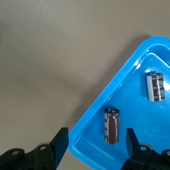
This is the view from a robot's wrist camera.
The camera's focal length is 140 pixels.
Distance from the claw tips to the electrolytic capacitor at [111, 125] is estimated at 8 centimeters.
